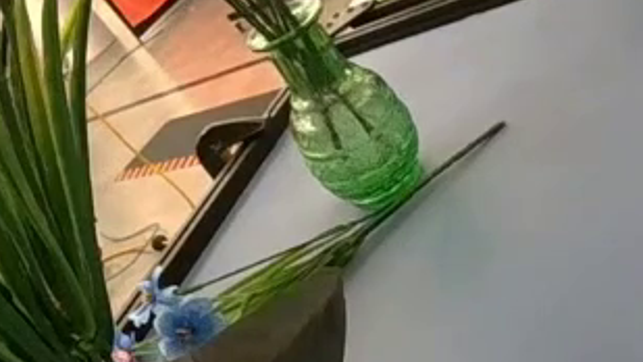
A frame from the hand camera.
<question>What depth would a depth sensor at the camera report for the spot at (500, 98)? A rough figure will do.</question>
<answer>46 cm</answer>
<question>checking depth order, the blue sprig @ (196, 315) or the spot at (517, 304) nearer the camera?</question>
<answer>the spot at (517, 304)</answer>
<question>Find which of the spot at (38, 348) and the spot at (304, 28) lies farther from the camera.</question>
<answer>the spot at (304, 28)</answer>
<question>How far is the spot at (500, 98) to the blue sprig @ (196, 315)? A rough figure will do.</question>
<answer>25 cm</answer>
